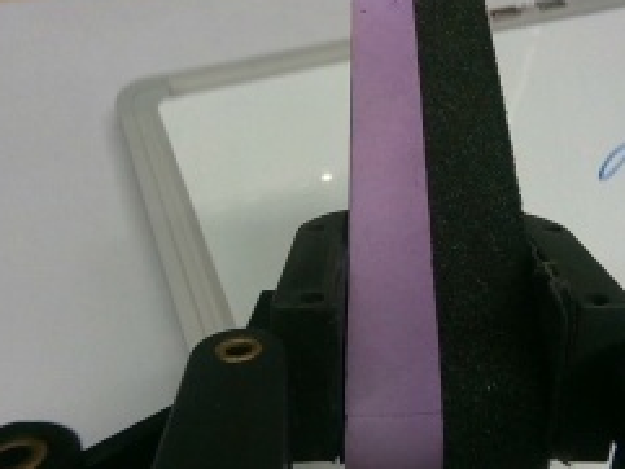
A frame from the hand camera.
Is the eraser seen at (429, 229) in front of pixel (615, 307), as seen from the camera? Nope
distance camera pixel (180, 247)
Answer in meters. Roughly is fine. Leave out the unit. 0.22
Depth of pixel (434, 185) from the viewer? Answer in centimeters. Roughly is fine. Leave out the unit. 9
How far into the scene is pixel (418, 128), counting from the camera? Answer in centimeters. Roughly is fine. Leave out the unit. 10
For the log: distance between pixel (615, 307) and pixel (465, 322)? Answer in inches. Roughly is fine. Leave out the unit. 1
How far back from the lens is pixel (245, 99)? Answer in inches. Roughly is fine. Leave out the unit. 11
